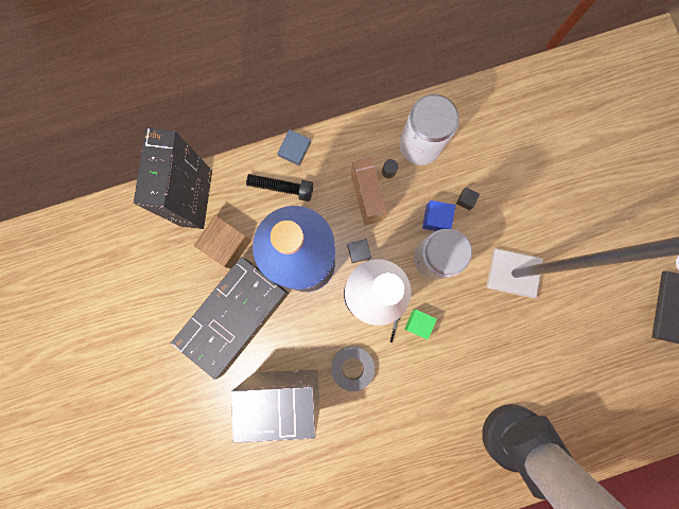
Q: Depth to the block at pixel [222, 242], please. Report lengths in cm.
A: 72.7 centimetres
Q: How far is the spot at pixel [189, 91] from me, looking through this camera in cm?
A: 151.2 centimetres
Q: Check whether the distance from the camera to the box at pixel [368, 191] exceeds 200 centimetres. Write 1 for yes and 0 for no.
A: 0
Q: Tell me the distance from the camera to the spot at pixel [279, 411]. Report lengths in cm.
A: 59.8 centimetres
